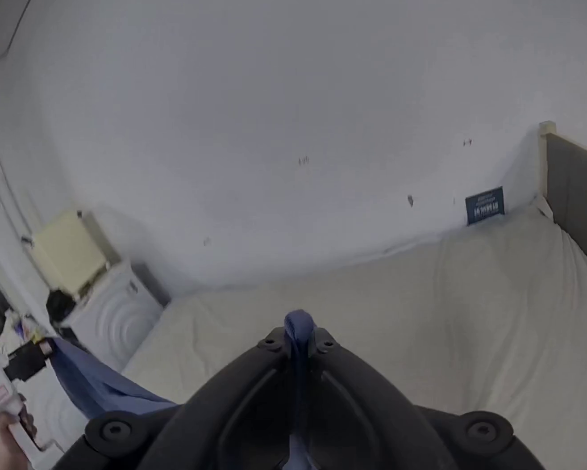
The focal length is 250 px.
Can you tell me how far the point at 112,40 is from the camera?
0.786m

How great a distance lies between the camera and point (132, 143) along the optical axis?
1075mm

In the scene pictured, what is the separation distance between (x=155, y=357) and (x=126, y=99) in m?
1.245

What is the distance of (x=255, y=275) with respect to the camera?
52.04 inches

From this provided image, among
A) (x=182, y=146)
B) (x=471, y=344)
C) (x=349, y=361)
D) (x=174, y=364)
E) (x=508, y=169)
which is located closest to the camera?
(x=349, y=361)

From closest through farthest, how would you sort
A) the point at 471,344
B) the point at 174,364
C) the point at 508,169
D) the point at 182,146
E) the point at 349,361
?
the point at 349,361, the point at 471,344, the point at 508,169, the point at 174,364, the point at 182,146

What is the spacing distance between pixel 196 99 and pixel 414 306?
1114 millimetres

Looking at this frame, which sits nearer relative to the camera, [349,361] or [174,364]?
[349,361]

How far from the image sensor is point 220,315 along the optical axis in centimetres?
111.4

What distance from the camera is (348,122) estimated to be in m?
0.829

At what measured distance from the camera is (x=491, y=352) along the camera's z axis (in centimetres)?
45.7

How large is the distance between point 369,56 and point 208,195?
35.02 inches

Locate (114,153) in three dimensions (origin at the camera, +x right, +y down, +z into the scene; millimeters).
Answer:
(-995, -434, 1135)

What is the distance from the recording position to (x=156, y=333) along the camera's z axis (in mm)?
1175

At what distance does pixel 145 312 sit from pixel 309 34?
170.4 cm

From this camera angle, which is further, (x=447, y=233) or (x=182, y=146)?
(x=182, y=146)

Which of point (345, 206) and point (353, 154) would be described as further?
point (345, 206)

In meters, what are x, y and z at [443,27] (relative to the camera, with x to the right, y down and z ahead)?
(0.508, -0.690, 0.557)

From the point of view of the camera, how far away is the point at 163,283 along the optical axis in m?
1.605

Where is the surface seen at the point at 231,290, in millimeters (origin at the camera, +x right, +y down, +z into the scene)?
(-318, 286, 1271)

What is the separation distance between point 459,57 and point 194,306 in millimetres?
1621

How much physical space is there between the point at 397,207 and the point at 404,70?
1.717ft

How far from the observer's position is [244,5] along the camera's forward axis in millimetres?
657
